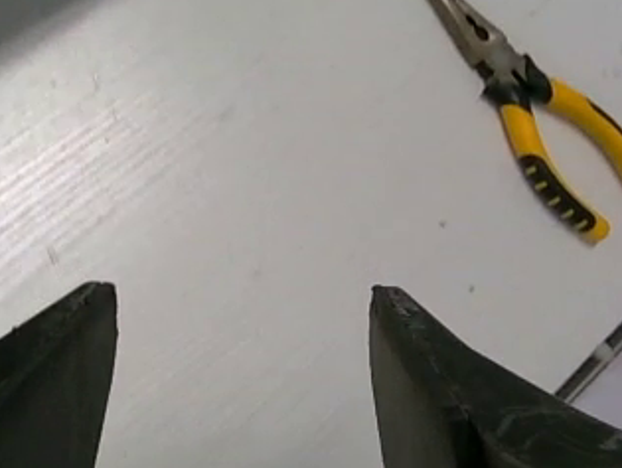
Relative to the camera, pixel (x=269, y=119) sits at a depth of 37 centimeters.
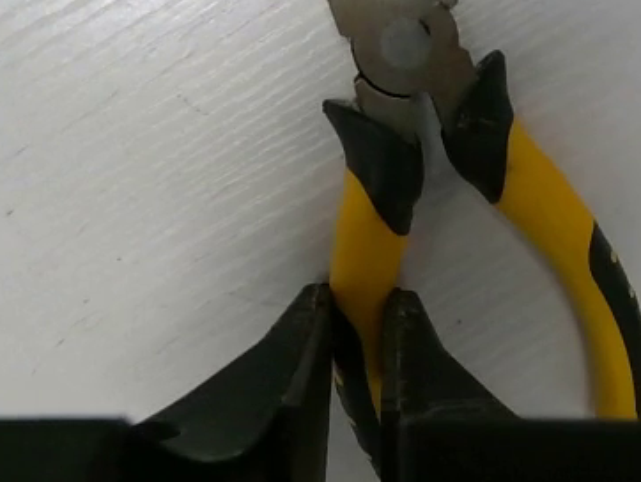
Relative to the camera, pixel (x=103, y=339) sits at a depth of 16 centimeters.
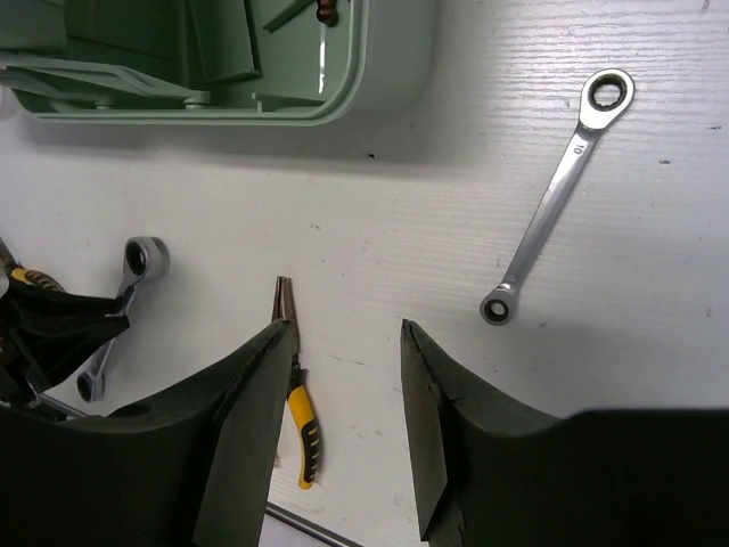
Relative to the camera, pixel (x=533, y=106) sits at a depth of 22 centimeters.
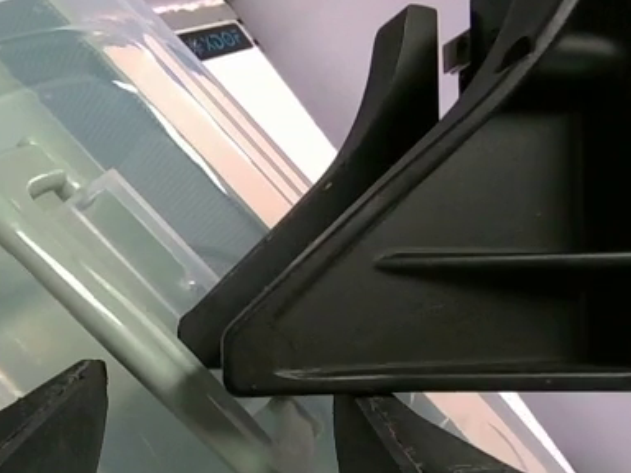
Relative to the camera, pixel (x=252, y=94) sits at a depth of 66 centimeters.
